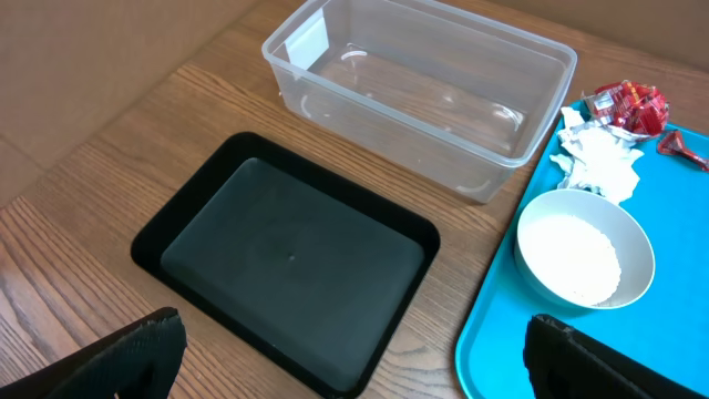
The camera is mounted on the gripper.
1. Turn this picture through a full turn: is the white napkin located at (596,167) then on the left or right of it?
Right
2. If an object at the centre and the white napkin located at (596,167) were listed from right to left, would the white napkin located at (596,167) be listed after or before the centre object?
Before
